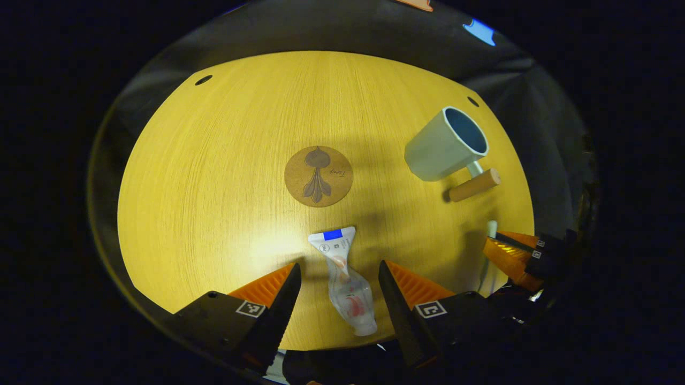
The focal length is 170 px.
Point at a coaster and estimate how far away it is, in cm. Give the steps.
Pixel: (317, 167)
Edges: (284, 176), (352, 176)
Size in pixels = 352 - 284 = 68 px
Physical size: about 8.5 cm
Distance = focal length * physical size / size in pixels = 170 * 8.5 / 68 = 21.2 cm
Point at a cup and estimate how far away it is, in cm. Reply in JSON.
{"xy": [448, 146], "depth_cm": 14.7}
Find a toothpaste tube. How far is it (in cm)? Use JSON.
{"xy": [350, 297], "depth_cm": 14.4}
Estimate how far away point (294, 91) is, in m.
0.250
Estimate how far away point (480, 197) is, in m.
0.255
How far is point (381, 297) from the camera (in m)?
0.175
